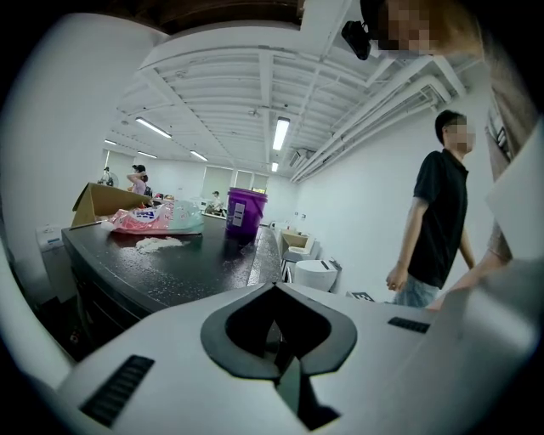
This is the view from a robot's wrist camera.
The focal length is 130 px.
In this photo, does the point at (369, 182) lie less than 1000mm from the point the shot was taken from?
no
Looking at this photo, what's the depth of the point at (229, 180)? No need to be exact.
455cm
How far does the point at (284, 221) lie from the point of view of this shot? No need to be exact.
474cm
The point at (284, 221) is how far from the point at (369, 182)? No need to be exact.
339cm
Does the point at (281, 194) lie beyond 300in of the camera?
no
